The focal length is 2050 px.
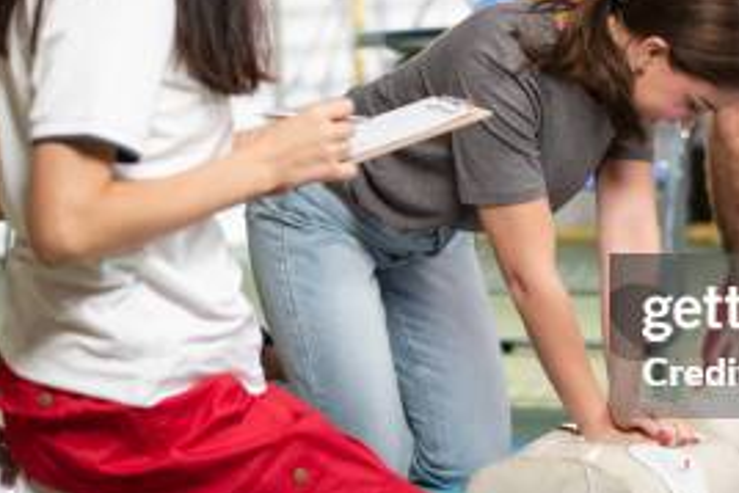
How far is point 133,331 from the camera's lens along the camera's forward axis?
213 centimetres

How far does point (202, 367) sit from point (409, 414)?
1046 mm

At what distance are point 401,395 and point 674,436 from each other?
54 cm

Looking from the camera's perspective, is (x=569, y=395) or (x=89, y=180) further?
(x=569, y=395)

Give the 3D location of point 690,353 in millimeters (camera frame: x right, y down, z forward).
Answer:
(651, 218, 4143)

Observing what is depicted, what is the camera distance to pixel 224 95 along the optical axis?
2150mm

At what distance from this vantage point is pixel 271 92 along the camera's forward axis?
23.9 ft

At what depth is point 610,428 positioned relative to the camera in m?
2.73

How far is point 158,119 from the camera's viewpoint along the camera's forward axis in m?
2.10

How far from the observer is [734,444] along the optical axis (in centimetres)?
306

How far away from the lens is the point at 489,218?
2642 millimetres

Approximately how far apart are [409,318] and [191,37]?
1141 millimetres

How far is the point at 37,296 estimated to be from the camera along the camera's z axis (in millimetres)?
2174

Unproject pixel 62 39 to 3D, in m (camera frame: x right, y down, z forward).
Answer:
(-0.30, -0.20, 1.99)

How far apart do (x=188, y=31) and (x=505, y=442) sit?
1312mm

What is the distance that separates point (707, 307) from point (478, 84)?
95 centimetres

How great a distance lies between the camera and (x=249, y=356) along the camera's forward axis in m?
2.23

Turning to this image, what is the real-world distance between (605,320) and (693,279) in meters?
2.15

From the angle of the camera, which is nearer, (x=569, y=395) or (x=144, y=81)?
(x=144, y=81)

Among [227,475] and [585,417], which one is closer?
[227,475]

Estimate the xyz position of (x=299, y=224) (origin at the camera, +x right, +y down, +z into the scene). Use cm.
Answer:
(-10, -3, 294)
